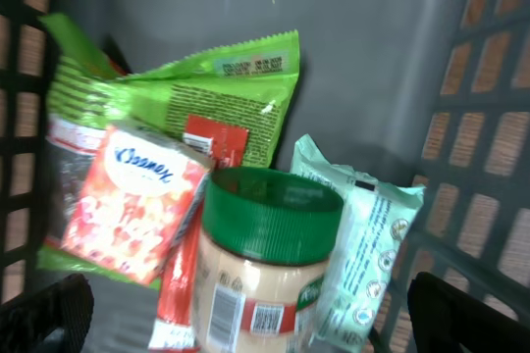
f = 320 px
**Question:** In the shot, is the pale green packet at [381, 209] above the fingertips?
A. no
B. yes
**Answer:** B.

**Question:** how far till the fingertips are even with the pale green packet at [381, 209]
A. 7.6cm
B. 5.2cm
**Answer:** A.

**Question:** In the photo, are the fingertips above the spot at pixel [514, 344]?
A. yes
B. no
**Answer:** A.

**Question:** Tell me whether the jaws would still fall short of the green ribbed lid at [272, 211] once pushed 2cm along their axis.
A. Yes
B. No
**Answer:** A.

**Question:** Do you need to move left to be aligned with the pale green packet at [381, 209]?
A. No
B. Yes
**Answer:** A.

